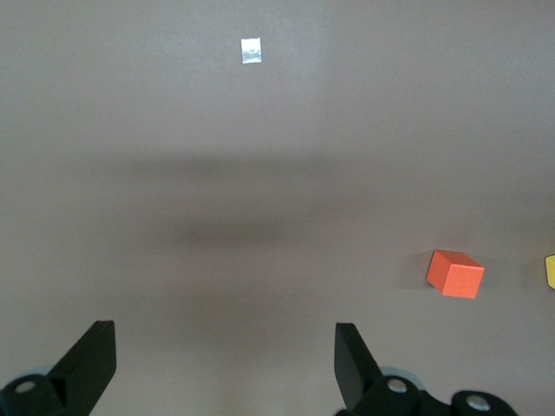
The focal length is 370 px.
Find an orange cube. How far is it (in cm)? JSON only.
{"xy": [456, 273], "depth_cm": 51.4}
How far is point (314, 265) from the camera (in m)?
0.55
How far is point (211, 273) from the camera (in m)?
0.55
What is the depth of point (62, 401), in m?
0.09
